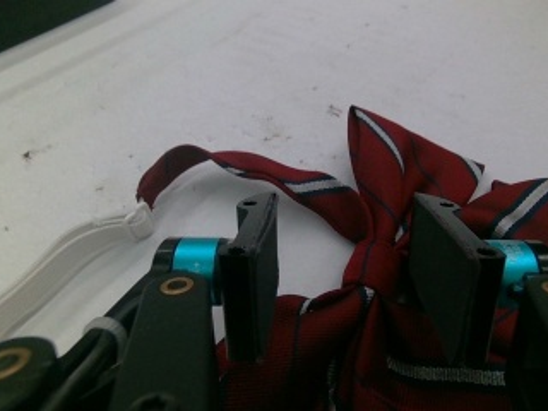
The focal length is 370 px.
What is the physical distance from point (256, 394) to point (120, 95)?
17.8 cm

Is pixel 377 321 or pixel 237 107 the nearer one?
pixel 377 321

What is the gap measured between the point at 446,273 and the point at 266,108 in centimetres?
12.9

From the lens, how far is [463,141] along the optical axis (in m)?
0.150

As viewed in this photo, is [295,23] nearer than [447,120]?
No

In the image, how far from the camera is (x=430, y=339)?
0.279ft

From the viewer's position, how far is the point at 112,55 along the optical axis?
0.234m

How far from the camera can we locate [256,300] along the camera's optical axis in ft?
0.237

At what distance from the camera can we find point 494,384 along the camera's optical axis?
78 millimetres

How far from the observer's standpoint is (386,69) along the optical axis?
188 mm

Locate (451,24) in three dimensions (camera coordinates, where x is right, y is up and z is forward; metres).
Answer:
(0.103, 0.105, 0.207)

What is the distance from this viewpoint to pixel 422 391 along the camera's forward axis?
0.270 feet

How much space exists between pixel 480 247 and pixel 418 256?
0.024m

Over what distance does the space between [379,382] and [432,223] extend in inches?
1.53

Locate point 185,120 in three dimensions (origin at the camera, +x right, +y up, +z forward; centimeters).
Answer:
(-4.2, 4.1, 18.5)

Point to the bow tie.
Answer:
(408, 196)

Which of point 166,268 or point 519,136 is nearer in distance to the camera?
point 166,268

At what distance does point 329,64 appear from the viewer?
0.198 meters
